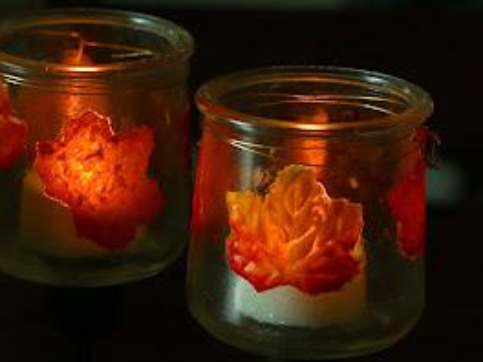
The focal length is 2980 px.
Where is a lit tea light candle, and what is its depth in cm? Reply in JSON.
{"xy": [300, 304], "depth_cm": 89.6}
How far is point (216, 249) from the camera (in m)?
0.908
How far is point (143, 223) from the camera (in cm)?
94.2
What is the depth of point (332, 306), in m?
0.895
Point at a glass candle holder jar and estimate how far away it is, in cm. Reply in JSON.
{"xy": [310, 211], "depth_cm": 88.3}
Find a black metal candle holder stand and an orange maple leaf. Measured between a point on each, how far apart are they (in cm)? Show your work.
Black metal candle holder stand: at (83, 339), depth: about 98.1 cm
Orange maple leaf: at (101, 178), depth: about 92.9 cm
Offset across the image: about 5.1 cm
Depth offset = 98.1 - 92.9 = 5.2 cm
Straight-line distance = sqrt(offset across the image^2 + depth offset^2) = sqrt(5.1^2 + 5.2^2) = 7.3 cm
